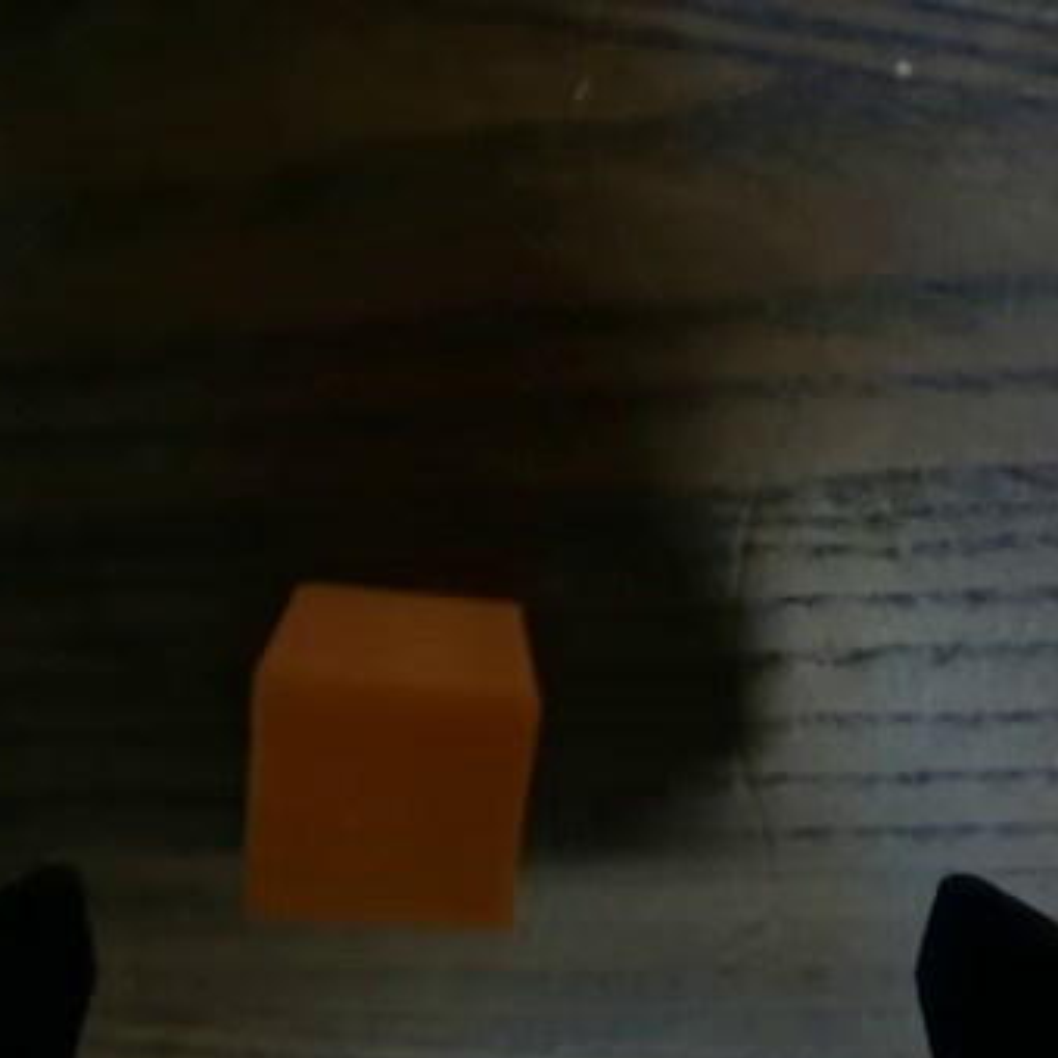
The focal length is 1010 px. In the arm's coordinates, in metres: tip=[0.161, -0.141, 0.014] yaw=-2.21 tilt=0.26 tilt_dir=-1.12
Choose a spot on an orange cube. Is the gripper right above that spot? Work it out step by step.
Orange cube: pixel (396, 757)
Spot straight below the gripper: (493, 935)
Offset right in the picture ≈ -0.009 m
Offset up in the picture ≈ 0.020 m
Picture right, in the arm's axes = (cos(yaw), sin(yaw)) = (cos(-2.21), sin(-2.21)) = (-0.597, -0.803)
Picture up, in the arm's axes = (-sin(yaw), cos(yaw)) = (0.803, -0.597)
Move = offset right × picture right + offset up × picture up = -0.009 × (-0.597, -0.803) + 0.020 × (0.803, -0.597) = (0.021, -0.005) m
New position = tip + move = (0.161, -0.141) + (0.021, -0.005) = (0.182, -0.146) m
Length of the move = √(0.021² + (-0.005)²) = 0.022 m
Lined up (within 0.02 m)? 0.022 ≥ 0.02, so no
